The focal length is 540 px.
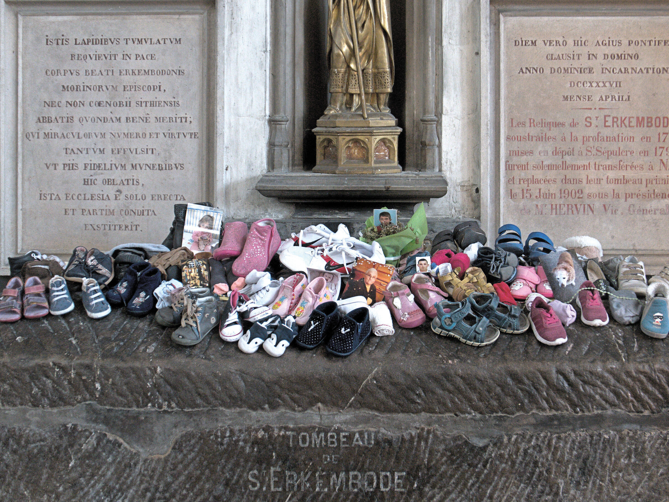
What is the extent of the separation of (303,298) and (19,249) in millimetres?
2426

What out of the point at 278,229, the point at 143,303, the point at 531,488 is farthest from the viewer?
the point at 278,229

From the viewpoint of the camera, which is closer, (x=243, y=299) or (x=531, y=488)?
(x=531, y=488)

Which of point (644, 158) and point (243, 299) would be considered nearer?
point (243, 299)

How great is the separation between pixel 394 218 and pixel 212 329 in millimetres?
1200

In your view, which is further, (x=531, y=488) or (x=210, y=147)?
(x=210, y=147)

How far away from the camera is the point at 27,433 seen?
6.42 ft

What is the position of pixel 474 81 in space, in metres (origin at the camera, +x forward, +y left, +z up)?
(3.46, -0.90, 1.09)

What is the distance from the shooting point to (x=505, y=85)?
3479 millimetres

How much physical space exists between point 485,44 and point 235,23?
1.62 m

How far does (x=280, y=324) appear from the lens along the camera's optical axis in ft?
6.92

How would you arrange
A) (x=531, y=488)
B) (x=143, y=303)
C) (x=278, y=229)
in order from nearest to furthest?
(x=531, y=488) < (x=143, y=303) < (x=278, y=229)

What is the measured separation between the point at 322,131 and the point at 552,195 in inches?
60.9

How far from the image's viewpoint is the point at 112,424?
1962 mm

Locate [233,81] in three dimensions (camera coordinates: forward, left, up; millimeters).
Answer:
(3507, 658, 1105)

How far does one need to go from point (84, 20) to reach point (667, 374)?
3849 millimetres

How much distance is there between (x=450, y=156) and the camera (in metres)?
3.50

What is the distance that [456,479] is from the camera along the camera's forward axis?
6.18 feet

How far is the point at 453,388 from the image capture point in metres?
1.92

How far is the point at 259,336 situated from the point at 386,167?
168cm

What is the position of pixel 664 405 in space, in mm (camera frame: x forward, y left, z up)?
(1921, -1187, -556)

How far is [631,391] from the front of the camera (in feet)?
6.30

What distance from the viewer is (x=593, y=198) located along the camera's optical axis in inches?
136
